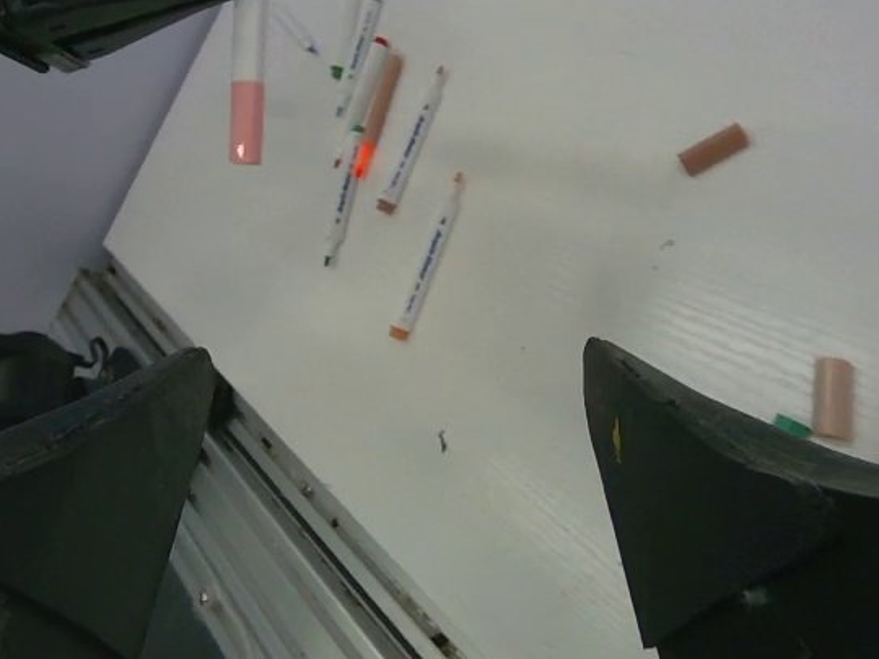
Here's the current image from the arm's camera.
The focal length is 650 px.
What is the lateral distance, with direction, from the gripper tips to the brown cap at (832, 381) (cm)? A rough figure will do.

Right by 16 cm

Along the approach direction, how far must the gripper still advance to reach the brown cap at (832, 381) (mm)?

43 mm

